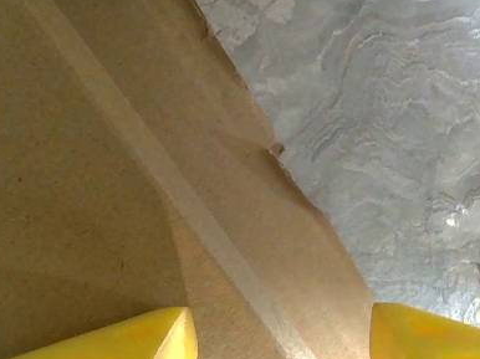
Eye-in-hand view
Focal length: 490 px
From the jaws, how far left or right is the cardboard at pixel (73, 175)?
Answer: I'd say 0.032 m left.
